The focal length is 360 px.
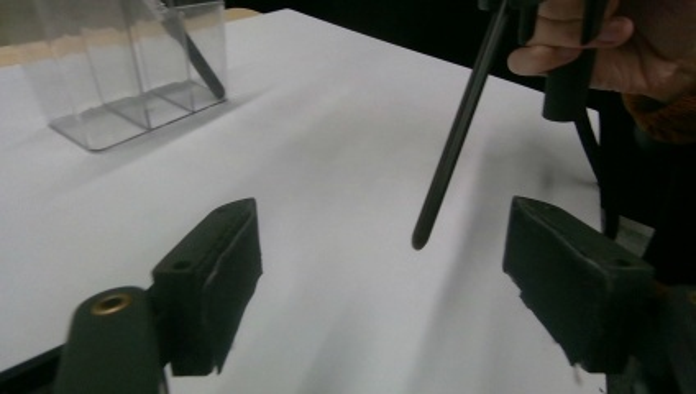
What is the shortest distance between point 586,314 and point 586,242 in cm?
1.5

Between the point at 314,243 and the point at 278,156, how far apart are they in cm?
9.1

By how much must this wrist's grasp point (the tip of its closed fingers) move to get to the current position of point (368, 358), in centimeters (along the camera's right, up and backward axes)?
(-0.1, -7.0, -5.4)

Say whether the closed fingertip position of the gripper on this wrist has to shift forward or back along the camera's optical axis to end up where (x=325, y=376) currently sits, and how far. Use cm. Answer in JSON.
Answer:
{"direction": "forward", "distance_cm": 4.4}

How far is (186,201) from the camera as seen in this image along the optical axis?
224 millimetres

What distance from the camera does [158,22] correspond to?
9.30 inches

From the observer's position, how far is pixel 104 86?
0.743 ft

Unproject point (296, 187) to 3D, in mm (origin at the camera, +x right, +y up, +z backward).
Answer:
(-36, 6, -250)

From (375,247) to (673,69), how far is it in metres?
0.225

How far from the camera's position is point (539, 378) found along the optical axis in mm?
172

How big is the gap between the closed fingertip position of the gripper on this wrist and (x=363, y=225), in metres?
0.121

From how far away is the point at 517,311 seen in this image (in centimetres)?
20.1

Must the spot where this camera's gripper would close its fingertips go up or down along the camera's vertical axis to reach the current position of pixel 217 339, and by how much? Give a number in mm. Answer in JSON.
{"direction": "down", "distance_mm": 21}

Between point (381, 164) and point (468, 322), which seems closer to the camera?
point (468, 322)

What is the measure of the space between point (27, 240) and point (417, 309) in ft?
0.683

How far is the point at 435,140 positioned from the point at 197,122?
212 millimetres

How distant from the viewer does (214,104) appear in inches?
12.40

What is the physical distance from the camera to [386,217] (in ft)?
0.799

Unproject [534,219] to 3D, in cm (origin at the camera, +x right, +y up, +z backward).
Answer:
(4.4, -0.5, -8.4)

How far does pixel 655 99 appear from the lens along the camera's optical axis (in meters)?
0.250

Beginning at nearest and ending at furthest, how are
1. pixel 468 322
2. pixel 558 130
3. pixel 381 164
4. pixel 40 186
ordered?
1. pixel 468 322
2. pixel 40 186
3. pixel 381 164
4. pixel 558 130

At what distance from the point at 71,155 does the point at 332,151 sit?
183 millimetres

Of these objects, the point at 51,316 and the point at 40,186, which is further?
the point at 40,186

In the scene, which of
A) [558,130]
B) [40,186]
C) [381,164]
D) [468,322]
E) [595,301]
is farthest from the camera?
[558,130]

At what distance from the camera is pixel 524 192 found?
0.294 metres

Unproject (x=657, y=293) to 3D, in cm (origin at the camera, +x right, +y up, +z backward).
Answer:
(5.5, -1.7, -6.3)

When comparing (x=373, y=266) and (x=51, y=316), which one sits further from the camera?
(x=373, y=266)
